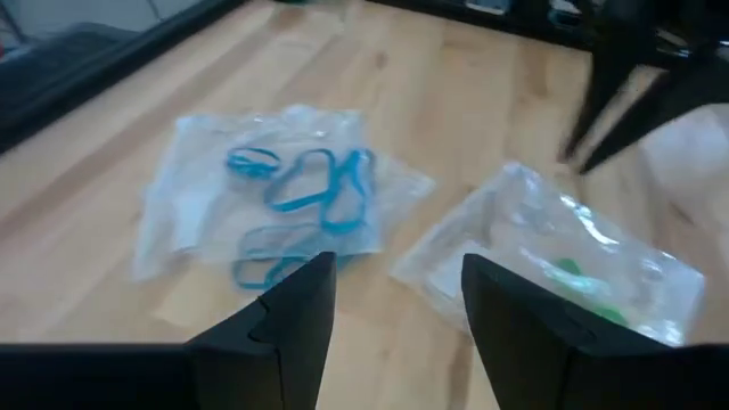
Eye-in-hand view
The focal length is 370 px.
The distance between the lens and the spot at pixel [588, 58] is 18.6 in.
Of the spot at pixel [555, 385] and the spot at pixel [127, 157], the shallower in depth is the spot at pixel [555, 385].
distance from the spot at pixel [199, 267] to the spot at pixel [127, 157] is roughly 4.9 in
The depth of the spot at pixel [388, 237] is 10.1 in.
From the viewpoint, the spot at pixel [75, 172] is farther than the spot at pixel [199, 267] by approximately 1.7 in.
